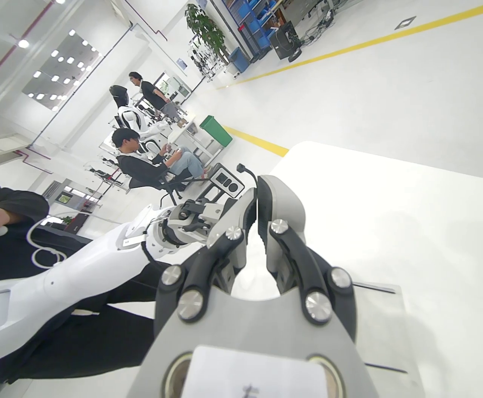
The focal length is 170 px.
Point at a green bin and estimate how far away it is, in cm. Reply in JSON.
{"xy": [208, 124], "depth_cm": 253.2}
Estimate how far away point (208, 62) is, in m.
5.106
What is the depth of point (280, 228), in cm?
8.4
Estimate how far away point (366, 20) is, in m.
2.095
